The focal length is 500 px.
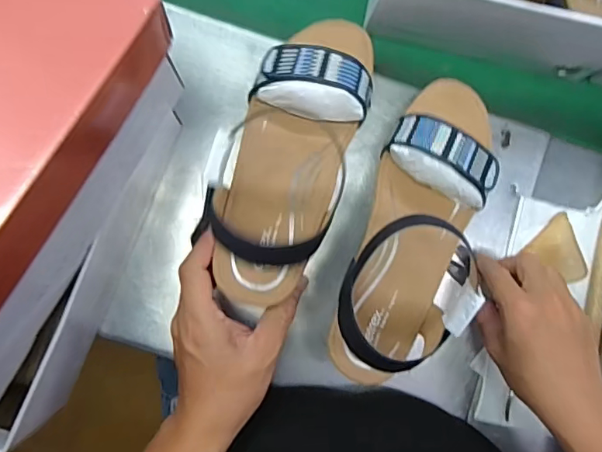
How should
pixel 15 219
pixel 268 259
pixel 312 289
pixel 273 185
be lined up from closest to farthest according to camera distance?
1. pixel 15 219
2. pixel 268 259
3. pixel 273 185
4. pixel 312 289

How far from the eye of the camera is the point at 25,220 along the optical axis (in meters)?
0.218

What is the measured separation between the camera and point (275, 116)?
405 millimetres

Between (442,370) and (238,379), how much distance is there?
206 millimetres

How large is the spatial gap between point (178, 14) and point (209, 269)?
25.0cm

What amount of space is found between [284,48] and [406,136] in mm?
116

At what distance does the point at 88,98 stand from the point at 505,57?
0.383m

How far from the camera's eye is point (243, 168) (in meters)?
0.370

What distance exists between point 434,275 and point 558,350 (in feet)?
0.330

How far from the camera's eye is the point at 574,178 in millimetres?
462

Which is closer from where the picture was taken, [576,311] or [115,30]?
[115,30]

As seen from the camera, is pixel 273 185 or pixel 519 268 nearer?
pixel 273 185

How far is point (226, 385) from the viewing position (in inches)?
12.99

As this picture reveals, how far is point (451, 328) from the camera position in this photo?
32.9 centimetres

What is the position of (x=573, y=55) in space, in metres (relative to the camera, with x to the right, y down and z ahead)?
(0.237, -0.148, 0.433)

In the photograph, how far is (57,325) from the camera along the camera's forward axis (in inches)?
12.77

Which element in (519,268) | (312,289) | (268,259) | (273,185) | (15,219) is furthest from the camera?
(312,289)

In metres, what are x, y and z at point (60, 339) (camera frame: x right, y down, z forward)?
(-0.159, 0.075, 0.331)

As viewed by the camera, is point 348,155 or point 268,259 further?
point 348,155

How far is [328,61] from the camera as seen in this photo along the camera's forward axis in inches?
14.95

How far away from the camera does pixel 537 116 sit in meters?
0.494

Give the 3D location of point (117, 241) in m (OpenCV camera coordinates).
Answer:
(-0.156, 0.013, 0.424)

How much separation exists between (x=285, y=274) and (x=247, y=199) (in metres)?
0.062
